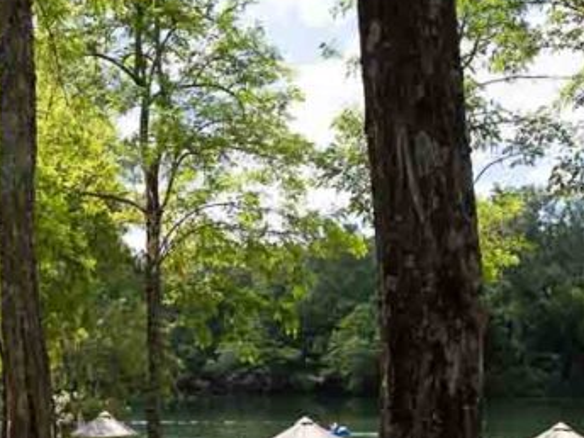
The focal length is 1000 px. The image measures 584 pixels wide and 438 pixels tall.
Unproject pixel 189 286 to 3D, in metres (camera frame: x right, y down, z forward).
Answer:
(-2.04, 1.32, 19.60)

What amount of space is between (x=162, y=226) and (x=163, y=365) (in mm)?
2988

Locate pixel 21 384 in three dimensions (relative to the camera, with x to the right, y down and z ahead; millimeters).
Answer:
(-1485, 913, 5324)

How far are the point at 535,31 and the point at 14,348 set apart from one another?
9765 millimetres

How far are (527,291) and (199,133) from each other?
52.8 metres

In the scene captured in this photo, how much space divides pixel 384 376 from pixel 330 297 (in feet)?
183

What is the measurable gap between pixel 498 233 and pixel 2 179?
12.9 meters

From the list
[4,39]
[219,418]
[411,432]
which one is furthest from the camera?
[219,418]

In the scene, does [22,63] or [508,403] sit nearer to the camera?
[22,63]

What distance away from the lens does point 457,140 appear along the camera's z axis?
310 centimetres

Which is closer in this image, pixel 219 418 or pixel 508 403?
pixel 219 418

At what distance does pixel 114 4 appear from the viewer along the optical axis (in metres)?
7.85

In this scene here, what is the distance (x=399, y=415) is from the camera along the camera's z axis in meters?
3.01

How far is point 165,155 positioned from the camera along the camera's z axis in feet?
58.7

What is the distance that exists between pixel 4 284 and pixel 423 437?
314cm

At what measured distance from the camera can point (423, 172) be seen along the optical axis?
3038 mm

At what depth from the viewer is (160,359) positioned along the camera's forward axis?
17.9 metres

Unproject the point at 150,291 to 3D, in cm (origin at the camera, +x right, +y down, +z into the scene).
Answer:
(-258, 131, 1795)

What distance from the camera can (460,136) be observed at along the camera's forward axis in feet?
10.3

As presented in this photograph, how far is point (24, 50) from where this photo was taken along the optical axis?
5.49 meters

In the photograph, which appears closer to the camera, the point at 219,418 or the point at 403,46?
the point at 403,46

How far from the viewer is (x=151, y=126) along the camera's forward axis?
57.3 feet

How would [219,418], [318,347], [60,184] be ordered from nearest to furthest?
[60,184] → [219,418] → [318,347]
